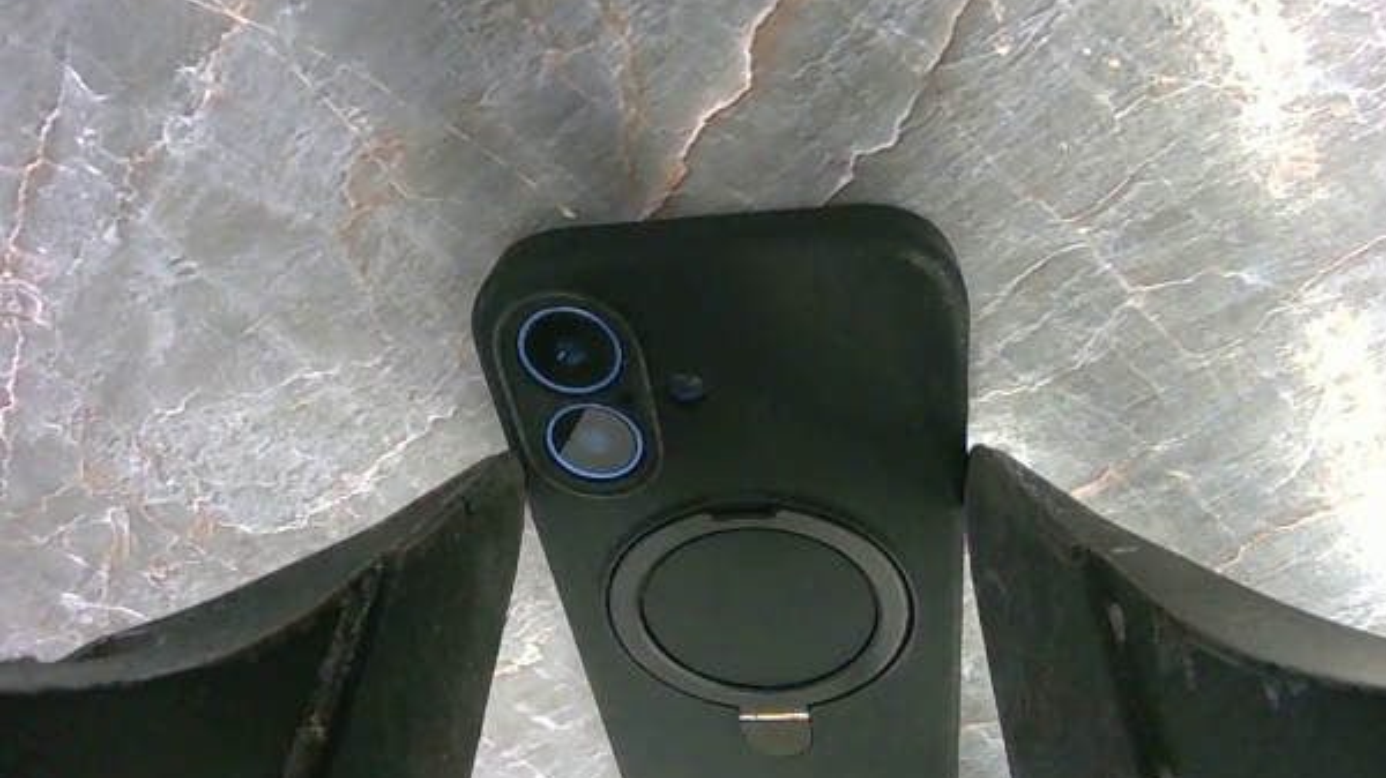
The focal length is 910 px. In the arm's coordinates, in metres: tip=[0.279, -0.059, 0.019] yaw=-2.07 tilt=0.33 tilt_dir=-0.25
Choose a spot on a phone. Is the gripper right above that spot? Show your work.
Phone: pixel (731, 499)
Spot straight below the gripper: (742, 464)
Offset right in the image ≈ -0.002 m
Offset up in the image ≈ -0.005 m
Image right, in the arm's axes = (cos(yaw), sin(yaw)) = (cos(-2.07), sin(-2.07)) = (-0.479, -0.878)
Image up, in the arm's axes = (-sin(yaw), cos(yaw)) = (0.878, -0.479)
Move = offset right × image right + offset up × image up = -0.002 × (-0.479, -0.878) + (-0.005) × (0.878, -0.479) = (-0.003, 0.004) m
New position = tip + move = (0.279, -0.059) + (-0.003, 0.004) = (0.276, -0.055) m
Distance to move = √((-0.003)² + 0.004²) = 0.005 m
Lined up (within 0.02 m)? 0.005 < 0.02, so yes
